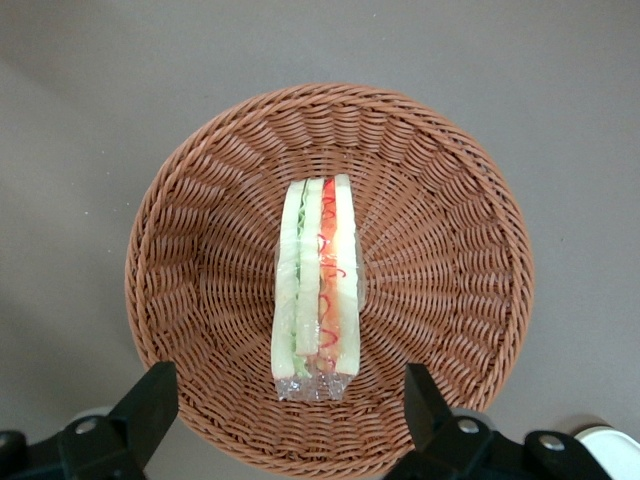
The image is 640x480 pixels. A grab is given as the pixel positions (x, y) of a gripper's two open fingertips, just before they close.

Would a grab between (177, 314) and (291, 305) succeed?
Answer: No

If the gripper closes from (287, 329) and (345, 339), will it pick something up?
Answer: No

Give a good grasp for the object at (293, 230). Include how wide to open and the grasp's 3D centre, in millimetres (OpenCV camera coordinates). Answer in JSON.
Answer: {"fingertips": [[242, 322], [394, 318]], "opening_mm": 90, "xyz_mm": [-3, 45, 231]}

